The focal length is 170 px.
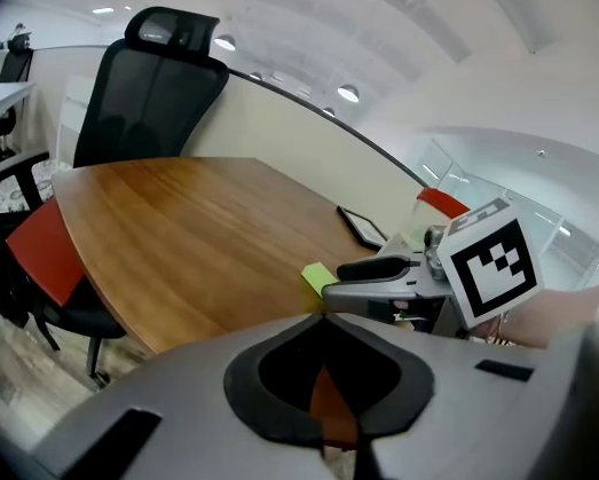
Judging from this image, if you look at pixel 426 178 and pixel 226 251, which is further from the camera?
pixel 426 178

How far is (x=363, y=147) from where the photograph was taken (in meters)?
0.597

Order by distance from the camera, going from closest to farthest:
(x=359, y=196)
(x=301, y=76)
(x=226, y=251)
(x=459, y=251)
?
(x=459, y=251) < (x=226, y=251) < (x=359, y=196) < (x=301, y=76)

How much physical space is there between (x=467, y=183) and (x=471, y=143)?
89.8cm

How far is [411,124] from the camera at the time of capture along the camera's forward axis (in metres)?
2.450

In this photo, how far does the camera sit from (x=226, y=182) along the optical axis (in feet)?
1.129

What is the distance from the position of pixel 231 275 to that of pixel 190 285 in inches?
1.67

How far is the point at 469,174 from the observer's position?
262.3cm

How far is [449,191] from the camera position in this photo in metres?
2.981

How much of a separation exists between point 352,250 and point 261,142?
525 millimetres

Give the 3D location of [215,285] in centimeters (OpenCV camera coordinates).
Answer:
(-7.9, 4.4, 15.8)

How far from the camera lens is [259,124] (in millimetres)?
561

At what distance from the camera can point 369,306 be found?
140 millimetres

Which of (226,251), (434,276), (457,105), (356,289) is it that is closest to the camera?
(434,276)

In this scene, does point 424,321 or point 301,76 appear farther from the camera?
point 301,76

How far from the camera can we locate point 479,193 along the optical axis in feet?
7.731

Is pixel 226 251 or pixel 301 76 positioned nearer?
pixel 226 251

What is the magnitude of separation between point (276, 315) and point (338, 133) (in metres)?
0.654

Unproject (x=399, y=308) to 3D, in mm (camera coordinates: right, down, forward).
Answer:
(82, 59, 126)

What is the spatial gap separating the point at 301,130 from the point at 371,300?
2.083ft

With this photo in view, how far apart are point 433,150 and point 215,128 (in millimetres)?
4003

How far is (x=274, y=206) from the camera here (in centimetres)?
35.5

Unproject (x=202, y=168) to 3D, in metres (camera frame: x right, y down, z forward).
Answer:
(-0.219, -0.153, 0.347)
